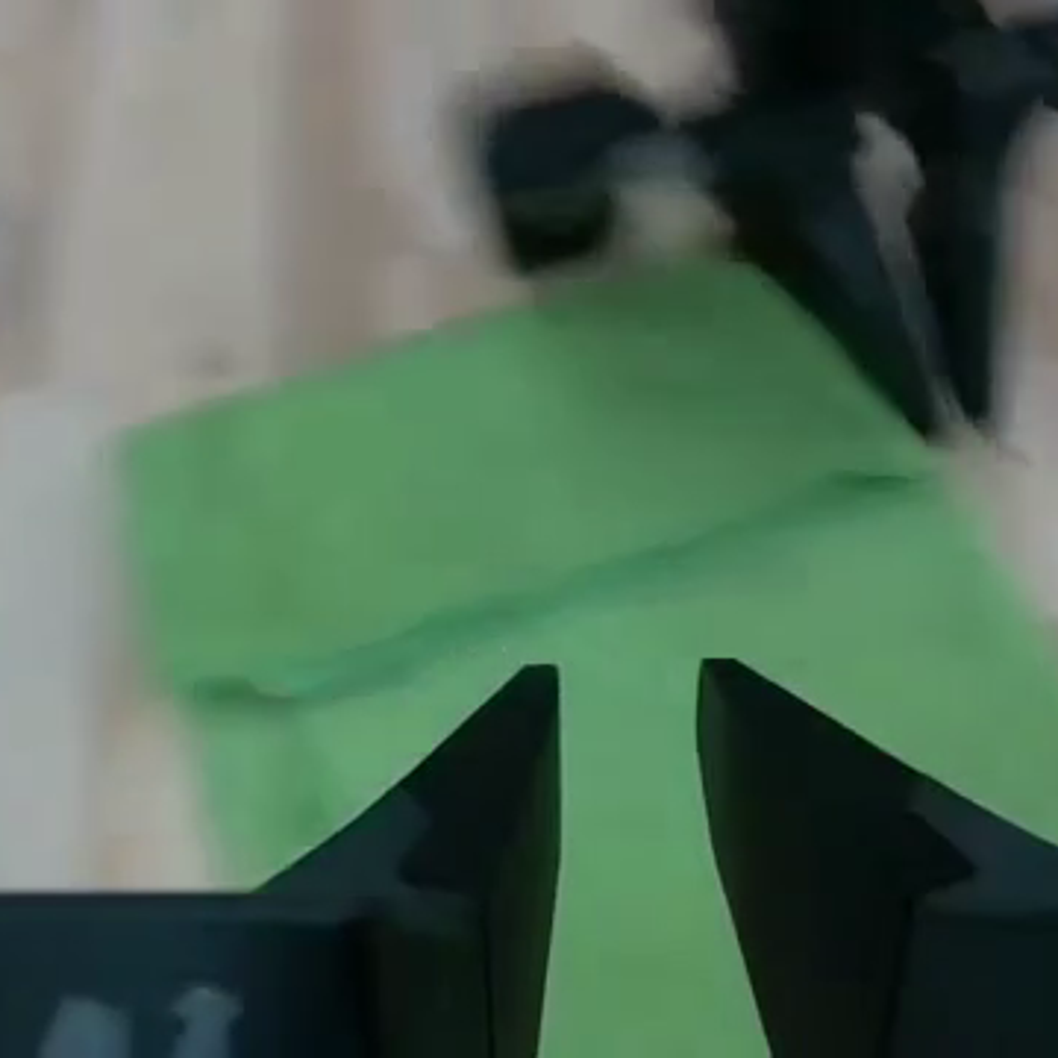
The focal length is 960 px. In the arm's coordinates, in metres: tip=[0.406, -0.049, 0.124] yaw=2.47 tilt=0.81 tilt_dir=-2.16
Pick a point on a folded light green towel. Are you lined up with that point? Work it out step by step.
Folded light green towel: at (586, 504)
Where the gripper would land, going straight down: (629, 860)
Gap right in the picture ≈ -0.007 m
Gap up in the picture ≈ 0.093 m
Picture right, in the arm's axes = (cos(yaw), sin(yaw)) = (cos(2.47), sin(2.47)) = (-0.783, 0.622)
Picture up, in the arm's axes = (-sin(yaw), cos(yaw)) = (-0.622, -0.783)
Move = gap right · picture right + gap up · picture up = -0.007 · (-0.783, 0.622) + 0.093 · (-0.622, -0.783) = (-0.052, -0.077) m
New position = tip + move = (0.406, -0.049) + (-0.052, -0.077) = (0.354, -0.126) m
Distance to move = √((-0.052)² + (-0.077)²) = 0.093 m
Lined up (within 0.02 m)? 0.093 ≥ 0.02, so no
